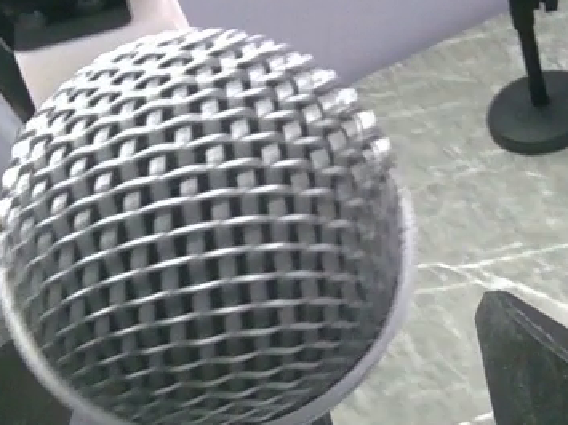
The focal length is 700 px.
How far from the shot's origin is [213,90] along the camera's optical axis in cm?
8.4

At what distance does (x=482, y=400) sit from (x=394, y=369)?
82mm

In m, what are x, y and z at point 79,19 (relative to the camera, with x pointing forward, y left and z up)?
(0.222, 0.064, 0.061)

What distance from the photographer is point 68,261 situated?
0.281 feet

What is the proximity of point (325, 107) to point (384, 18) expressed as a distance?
86.1cm

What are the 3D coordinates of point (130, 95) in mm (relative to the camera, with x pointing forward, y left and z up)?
(86, 19, 14)

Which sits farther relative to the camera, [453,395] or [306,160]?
[453,395]

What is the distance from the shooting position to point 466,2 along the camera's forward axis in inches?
35.51

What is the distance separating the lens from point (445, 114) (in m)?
0.796

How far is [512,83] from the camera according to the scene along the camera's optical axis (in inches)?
29.55

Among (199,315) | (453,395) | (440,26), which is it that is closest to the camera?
(199,315)

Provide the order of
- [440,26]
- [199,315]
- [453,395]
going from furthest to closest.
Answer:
[440,26] > [453,395] > [199,315]

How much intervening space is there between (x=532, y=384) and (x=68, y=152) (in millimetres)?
80

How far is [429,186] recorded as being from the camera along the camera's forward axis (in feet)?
2.393

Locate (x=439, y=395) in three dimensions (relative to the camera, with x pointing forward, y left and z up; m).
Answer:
(0.566, -0.128, -0.151)

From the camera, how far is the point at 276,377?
0.085 metres

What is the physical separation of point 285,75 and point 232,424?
0.146 feet

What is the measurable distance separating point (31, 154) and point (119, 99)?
1.4 cm

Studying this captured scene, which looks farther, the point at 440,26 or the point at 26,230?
the point at 440,26

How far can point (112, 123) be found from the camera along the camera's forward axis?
0.280 feet

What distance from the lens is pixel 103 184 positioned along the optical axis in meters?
0.084

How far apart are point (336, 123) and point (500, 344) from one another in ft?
0.223

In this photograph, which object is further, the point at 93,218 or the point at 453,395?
the point at 453,395
